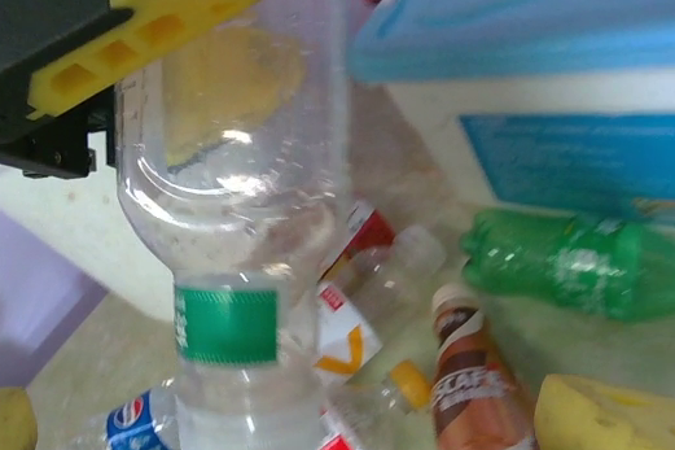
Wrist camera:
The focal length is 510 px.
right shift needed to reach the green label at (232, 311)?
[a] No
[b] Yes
a
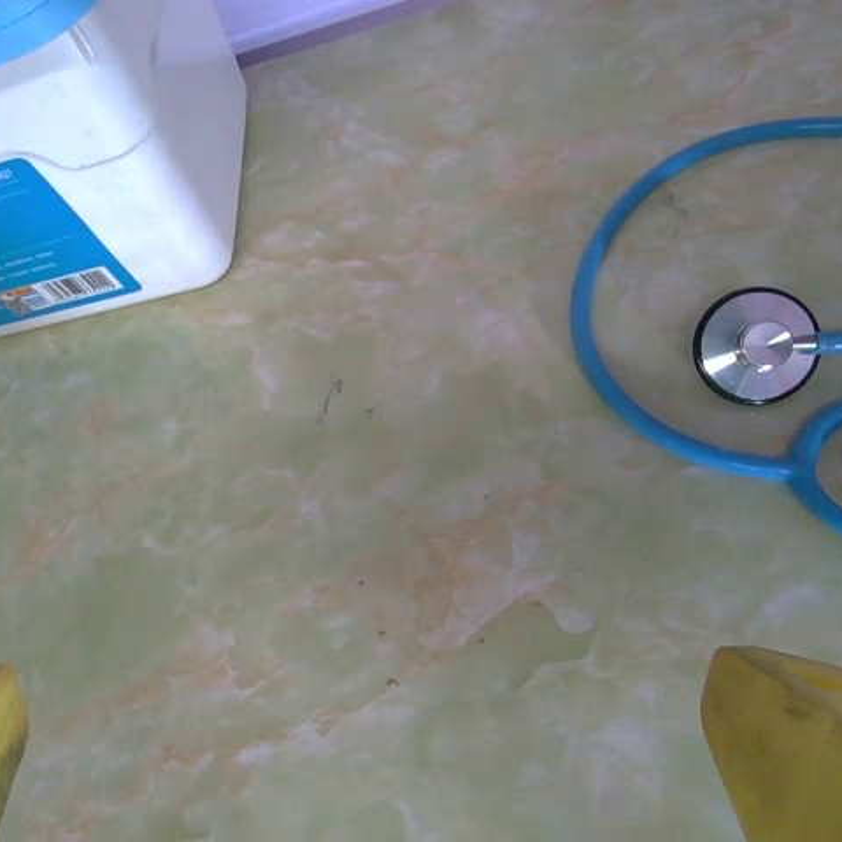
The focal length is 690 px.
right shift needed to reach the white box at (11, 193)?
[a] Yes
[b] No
b
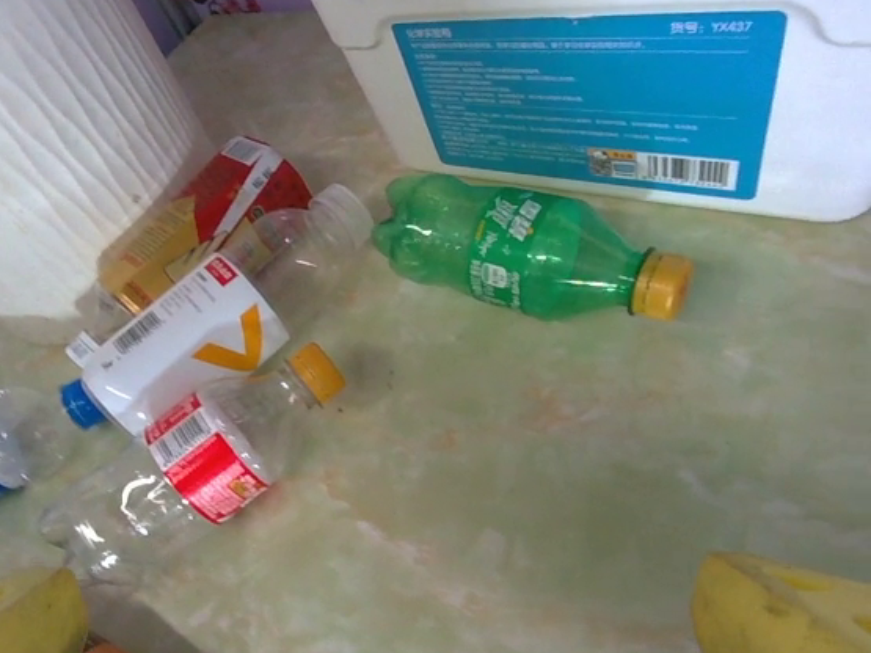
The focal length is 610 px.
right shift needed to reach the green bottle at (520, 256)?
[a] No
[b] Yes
b
